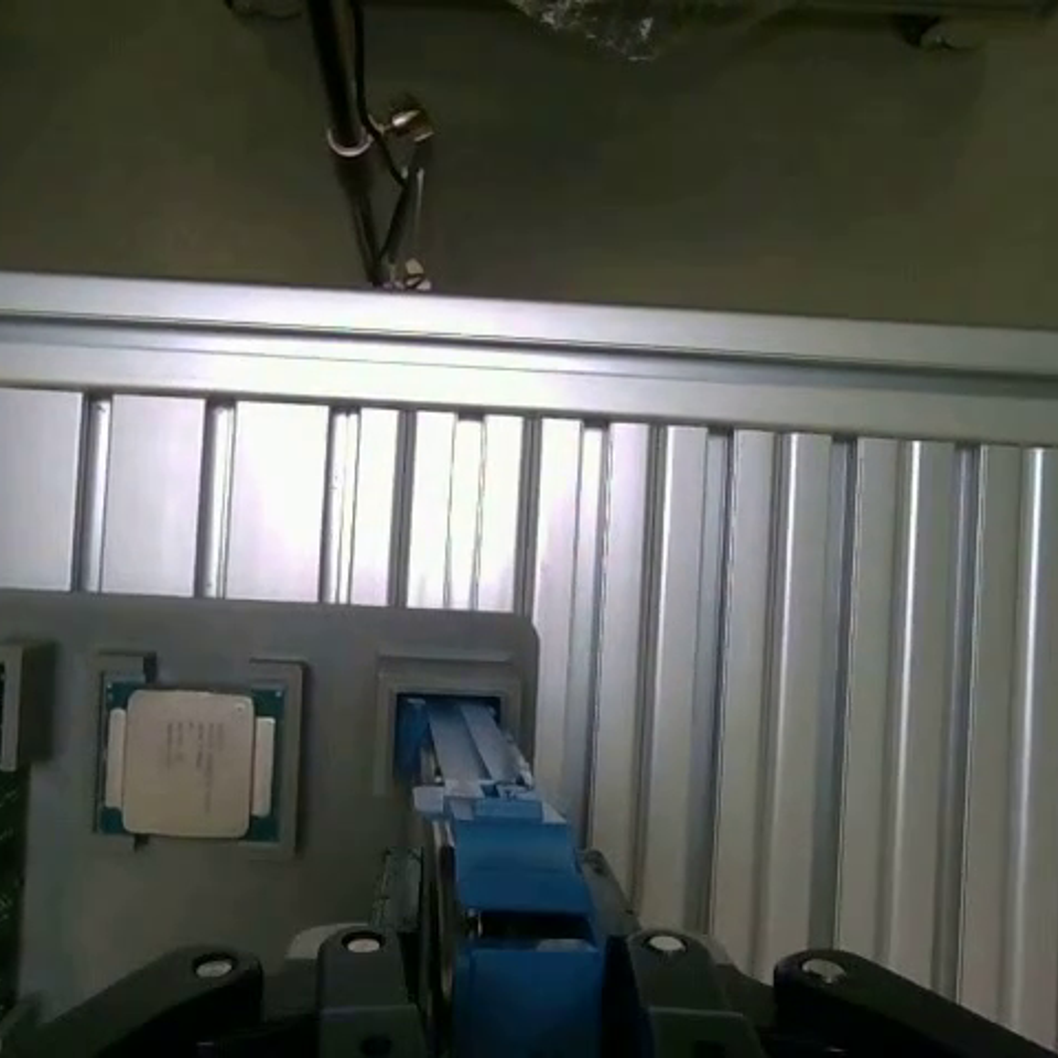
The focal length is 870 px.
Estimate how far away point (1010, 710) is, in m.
0.274
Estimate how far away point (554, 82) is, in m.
1.130
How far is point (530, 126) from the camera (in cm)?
112.6
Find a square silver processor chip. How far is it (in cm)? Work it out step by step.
Location: (188, 750)
Opposite edges: (188, 691), (188, 836)
Size in the image = 836 - 691 = 145 px
Actual size ≈ 4.2 cm
Distance = focal length × actual size / size in the image = 870 × 4.2 / 145 = 25.2 cm
